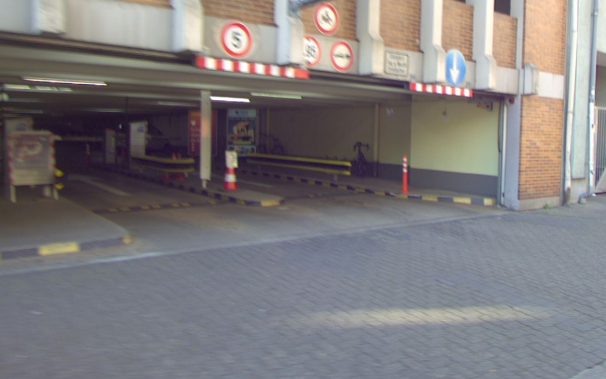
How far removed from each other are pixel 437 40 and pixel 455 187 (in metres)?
4.18

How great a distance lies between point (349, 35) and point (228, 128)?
14.0 metres

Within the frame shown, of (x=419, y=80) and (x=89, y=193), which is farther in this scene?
(x=89, y=193)

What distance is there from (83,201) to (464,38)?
7.03 meters

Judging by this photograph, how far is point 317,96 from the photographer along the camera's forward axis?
1534cm

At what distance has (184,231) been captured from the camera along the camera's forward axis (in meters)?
7.05

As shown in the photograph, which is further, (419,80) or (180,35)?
(419,80)

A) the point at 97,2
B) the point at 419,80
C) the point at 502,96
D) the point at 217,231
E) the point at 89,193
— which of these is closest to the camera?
the point at 97,2

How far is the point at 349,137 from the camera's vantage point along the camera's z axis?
16279 mm

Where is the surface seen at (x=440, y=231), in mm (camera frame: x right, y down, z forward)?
(1975, 586, 7554)

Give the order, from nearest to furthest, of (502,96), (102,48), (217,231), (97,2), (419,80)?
(97,2) < (102,48) < (217,231) < (419,80) < (502,96)

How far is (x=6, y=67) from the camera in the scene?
388 inches

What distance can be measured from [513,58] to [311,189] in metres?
4.92

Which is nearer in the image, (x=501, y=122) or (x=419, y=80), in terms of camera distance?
(x=419, y=80)

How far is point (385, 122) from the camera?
14935 mm

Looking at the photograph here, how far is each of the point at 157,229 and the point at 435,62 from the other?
4561 millimetres

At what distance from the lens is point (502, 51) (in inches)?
366

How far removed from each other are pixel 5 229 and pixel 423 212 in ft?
19.0

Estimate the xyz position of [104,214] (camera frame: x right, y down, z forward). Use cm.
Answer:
(-285, 33, 822)

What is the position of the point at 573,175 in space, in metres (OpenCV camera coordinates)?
(5.53, -0.26, 10.42)

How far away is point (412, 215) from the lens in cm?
859

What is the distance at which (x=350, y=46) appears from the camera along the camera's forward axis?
726 centimetres

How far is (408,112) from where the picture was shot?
14160 millimetres
